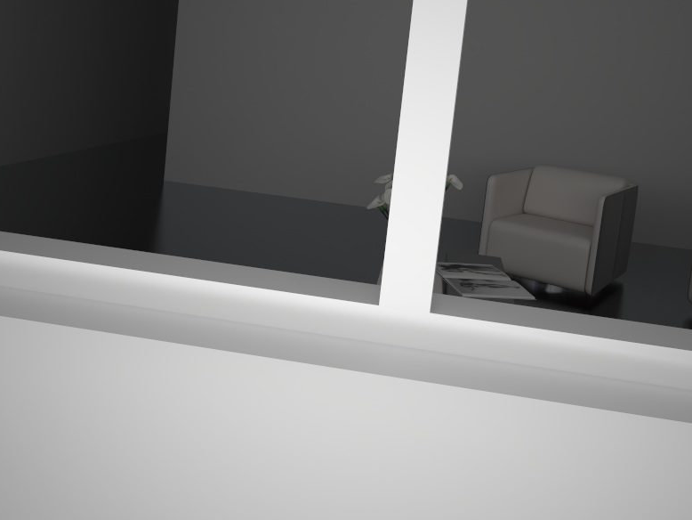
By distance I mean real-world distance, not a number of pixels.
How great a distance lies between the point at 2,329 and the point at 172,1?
9.37 meters

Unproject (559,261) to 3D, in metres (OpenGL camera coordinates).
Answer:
(1.30, -0.01, -4.78)

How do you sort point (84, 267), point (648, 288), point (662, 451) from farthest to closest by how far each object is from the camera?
point (648, 288), point (662, 451), point (84, 267)

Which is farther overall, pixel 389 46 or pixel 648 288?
pixel 389 46

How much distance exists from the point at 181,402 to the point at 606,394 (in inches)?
35.5

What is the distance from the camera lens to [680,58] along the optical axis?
20.7ft

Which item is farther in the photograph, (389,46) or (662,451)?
(389,46)

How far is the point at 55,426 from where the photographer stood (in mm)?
1756

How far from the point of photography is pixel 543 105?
6.57 meters

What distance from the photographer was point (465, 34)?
21.4 feet

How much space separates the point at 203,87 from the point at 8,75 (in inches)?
68.0

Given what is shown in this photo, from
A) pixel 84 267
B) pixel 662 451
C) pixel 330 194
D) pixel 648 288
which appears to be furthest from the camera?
pixel 330 194

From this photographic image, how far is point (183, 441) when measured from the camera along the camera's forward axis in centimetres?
172

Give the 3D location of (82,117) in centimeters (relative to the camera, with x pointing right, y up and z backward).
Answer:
(-285, 154, -842)

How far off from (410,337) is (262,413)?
53 cm

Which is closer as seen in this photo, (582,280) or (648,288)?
(582,280)

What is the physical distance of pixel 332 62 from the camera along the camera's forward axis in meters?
6.76

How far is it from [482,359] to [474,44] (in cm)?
573

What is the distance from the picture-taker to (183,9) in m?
6.85

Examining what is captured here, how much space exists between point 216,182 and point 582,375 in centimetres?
623

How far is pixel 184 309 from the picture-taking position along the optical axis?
4.27 ft

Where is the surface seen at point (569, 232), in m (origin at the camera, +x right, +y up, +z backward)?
(1.38, 0.17, -4.83)

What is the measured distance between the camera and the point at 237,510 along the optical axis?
173 centimetres
